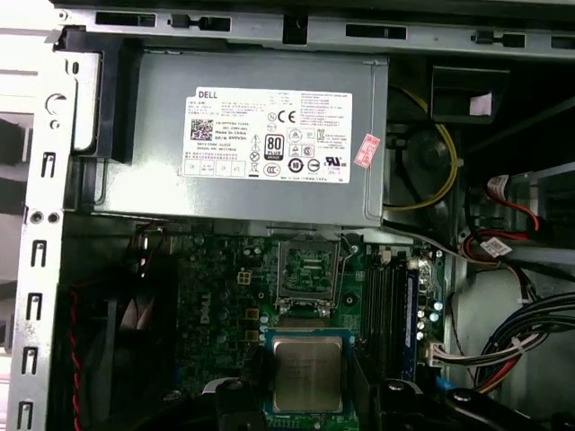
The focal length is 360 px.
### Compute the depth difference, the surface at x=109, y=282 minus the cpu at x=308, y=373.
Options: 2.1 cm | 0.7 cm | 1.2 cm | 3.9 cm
3.9 cm

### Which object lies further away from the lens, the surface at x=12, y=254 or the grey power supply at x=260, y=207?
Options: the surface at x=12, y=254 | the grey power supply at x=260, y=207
the surface at x=12, y=254

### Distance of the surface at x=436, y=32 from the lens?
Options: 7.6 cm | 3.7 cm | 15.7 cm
15.7 cm

